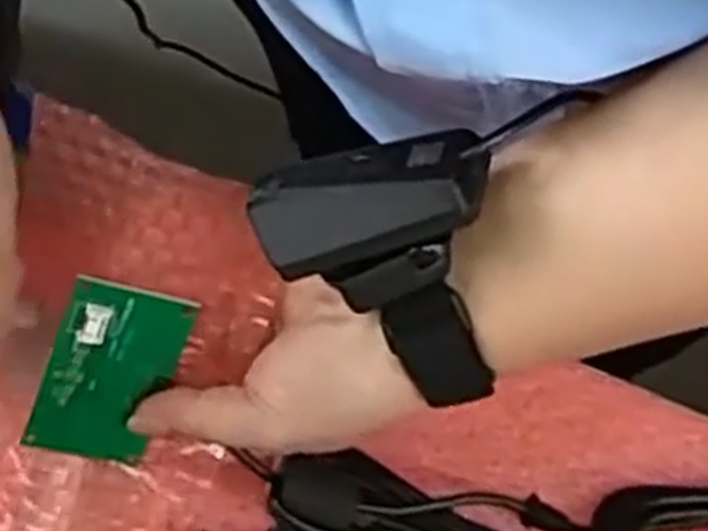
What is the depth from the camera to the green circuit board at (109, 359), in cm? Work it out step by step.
Edge pixels: (136, 288), (81, 457)
Actual size parallel to the image plane ≈ 6.4 cm
Apparent size = √((136 - 81)² + (457 - 288)²) = 178 px
Focal length ≈ 1090 px
Distance = focal length × actual size / apparent size = 1090 × 6.4 / 178 = 39.2 cm
